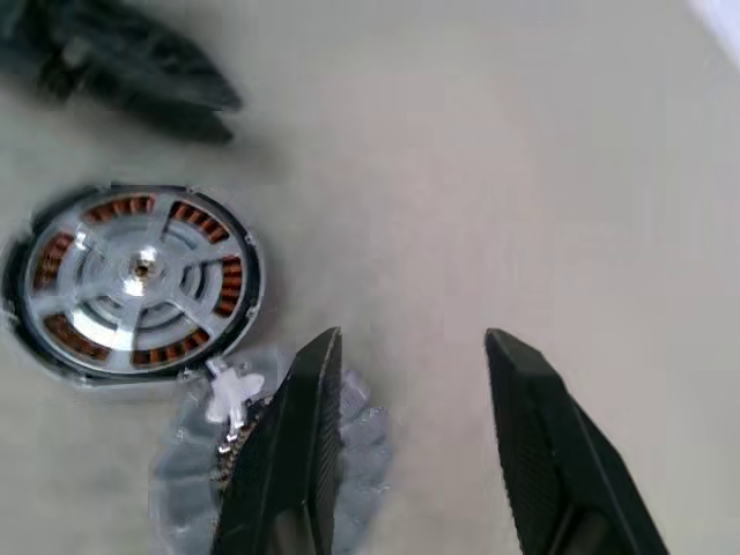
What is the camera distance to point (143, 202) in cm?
20.2

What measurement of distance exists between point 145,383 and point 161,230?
0.217 ft

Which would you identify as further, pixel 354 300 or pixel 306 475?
pixel 354 300

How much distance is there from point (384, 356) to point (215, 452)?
89 mm

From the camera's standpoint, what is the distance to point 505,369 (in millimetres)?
88

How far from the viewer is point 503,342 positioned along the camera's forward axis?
0.304ft

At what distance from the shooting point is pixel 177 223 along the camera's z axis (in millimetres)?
204

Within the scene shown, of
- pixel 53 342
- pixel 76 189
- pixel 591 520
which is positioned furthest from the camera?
pixel 76 189

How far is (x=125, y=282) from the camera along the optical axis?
185mm

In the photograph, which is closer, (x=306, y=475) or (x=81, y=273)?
(x=306, y=475)

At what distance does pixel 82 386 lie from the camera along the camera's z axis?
175 millimetres

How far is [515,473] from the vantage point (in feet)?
0.268

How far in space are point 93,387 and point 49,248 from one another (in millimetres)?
59

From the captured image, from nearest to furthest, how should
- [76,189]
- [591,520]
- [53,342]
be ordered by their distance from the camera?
[591,520]
[53,342]
[76,189]

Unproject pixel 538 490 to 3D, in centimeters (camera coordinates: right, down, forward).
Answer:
(2.7, 3.3, 7.0)

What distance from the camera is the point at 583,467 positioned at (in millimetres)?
65

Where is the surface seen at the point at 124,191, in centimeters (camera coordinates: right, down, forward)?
(-10.7, -3.9, 20.2)

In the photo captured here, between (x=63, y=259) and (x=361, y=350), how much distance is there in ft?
0.433

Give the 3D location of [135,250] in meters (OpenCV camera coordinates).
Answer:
(-0.097, -0.012, 0.192)

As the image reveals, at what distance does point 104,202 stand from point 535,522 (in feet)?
0.657

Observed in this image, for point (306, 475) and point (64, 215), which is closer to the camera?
point (306, 475)

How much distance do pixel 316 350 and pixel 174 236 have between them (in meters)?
0.137

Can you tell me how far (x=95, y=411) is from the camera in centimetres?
17.6
